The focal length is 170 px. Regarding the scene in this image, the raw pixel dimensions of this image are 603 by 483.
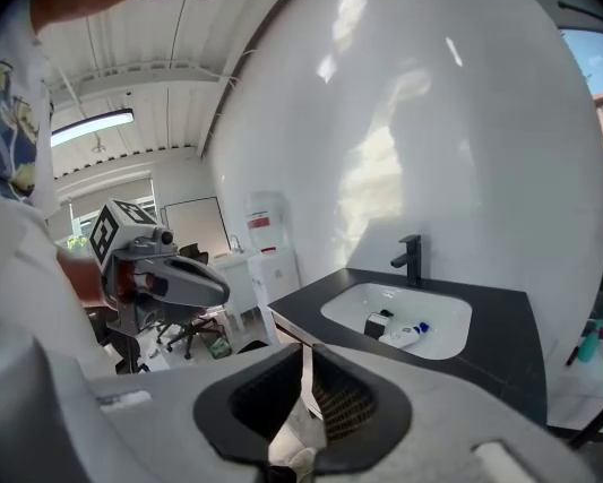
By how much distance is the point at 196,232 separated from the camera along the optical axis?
2.554 meters

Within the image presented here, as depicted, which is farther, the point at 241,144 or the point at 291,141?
the point at 241,144

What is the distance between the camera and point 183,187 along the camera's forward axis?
2.745 metres

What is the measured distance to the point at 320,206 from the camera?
0.959 m

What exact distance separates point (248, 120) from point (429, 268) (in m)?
1.801

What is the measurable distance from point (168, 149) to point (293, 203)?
316.8 centimetres

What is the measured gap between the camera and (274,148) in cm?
118.4

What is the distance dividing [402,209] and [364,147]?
1.022 ft

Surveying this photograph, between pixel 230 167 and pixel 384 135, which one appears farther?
pixel 230 167

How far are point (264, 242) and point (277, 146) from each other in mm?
693

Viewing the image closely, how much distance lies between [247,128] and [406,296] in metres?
1.807

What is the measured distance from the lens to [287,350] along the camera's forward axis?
8.8 centimetres

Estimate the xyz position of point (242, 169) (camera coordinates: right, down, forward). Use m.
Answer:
(-0.615, -0.765, 1.698)

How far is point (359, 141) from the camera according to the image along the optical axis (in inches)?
26.85

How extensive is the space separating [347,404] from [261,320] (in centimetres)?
193.5

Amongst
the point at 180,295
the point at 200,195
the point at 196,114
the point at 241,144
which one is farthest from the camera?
the point at 200,195

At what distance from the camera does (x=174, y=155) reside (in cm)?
265.0

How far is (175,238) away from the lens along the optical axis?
2.378 metres

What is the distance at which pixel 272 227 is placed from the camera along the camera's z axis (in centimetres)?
120.2

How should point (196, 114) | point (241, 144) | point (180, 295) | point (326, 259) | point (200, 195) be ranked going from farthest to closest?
point (200, 195) → point (196, 114) → point (241, 144) → point (326, 259) → point (180, 295)

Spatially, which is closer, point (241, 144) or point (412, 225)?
point (412, 225)

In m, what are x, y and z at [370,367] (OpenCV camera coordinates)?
(0.033, 0.060, 0.066)

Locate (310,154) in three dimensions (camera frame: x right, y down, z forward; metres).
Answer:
(0.049, -0.498, 0.927)
